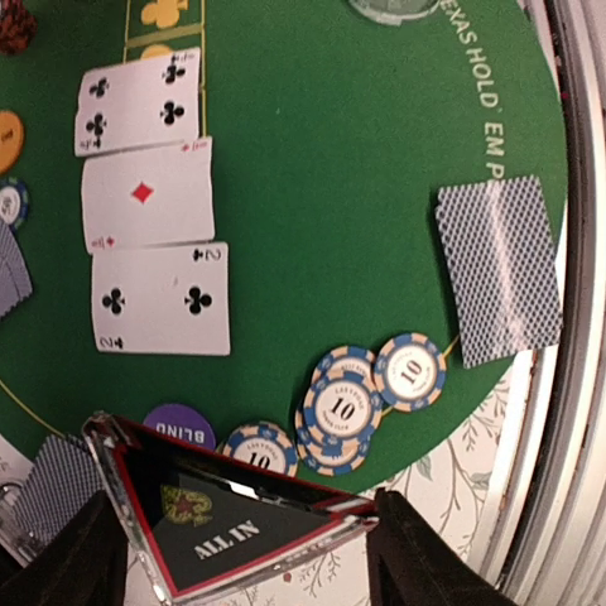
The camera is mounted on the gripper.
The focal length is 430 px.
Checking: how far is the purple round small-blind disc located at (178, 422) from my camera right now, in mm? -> approximately 238 millimetres
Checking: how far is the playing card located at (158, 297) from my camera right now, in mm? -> approximately 239 millimetres
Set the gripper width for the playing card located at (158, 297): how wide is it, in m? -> approximately 0.06 metres
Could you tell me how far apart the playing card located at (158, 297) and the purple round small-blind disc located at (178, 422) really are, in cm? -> approximately 7 centimetres
